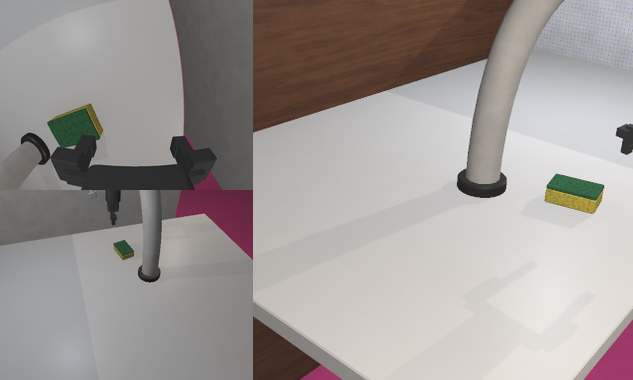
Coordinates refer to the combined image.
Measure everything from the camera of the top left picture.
What is the depth value of the sponge? Tell me briefly. -> In this image, the depth of the sponge is roughly 19.4 centimetres.
Operator question: is the sponge to the gripper's left in this view? -> yes
